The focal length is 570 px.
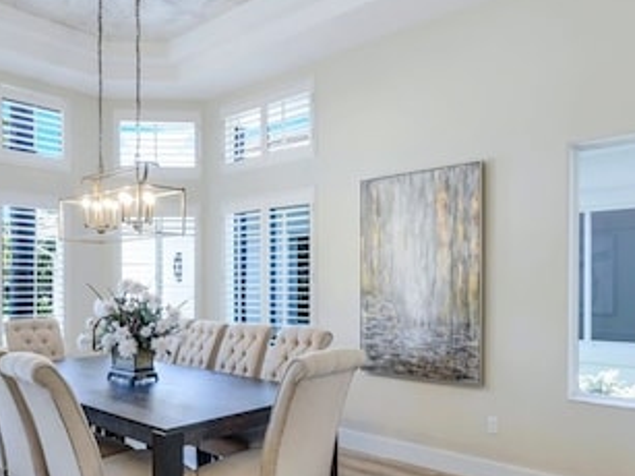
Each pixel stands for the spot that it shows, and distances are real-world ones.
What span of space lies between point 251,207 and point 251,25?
1668 mm

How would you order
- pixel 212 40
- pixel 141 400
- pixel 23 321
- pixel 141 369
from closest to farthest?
pixel 141 400, pixel 141 369, pixel 23 321, pixel 212 40

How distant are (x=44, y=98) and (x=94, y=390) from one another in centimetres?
374

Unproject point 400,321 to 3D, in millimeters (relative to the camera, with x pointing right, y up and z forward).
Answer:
(666, -684, 4497)

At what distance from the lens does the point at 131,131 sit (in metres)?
6.38

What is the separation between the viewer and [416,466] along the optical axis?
13.9 ft

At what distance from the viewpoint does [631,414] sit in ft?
10.9

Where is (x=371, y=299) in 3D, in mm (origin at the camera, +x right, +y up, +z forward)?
(452, -524, 4703)

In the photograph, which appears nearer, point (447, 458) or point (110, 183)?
point (447, 458)

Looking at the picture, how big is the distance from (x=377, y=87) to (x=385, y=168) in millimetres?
694

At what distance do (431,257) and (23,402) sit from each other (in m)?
2.89

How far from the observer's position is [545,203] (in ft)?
12.5

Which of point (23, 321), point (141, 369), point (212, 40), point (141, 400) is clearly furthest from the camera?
point (212, 40)

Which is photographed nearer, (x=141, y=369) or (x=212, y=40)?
(x=141, y=369)

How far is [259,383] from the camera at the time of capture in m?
3.47

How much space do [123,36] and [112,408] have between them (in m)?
4.16

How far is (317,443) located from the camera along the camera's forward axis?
2.75 meters

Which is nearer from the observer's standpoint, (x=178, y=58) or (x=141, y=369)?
(x=141, y=369)

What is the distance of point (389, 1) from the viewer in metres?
4.33

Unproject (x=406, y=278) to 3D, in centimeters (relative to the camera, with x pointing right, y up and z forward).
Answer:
(71, -34, 449)

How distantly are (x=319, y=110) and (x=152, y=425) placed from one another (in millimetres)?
3537

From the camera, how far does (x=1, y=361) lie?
259 cm

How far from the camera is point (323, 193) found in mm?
5207
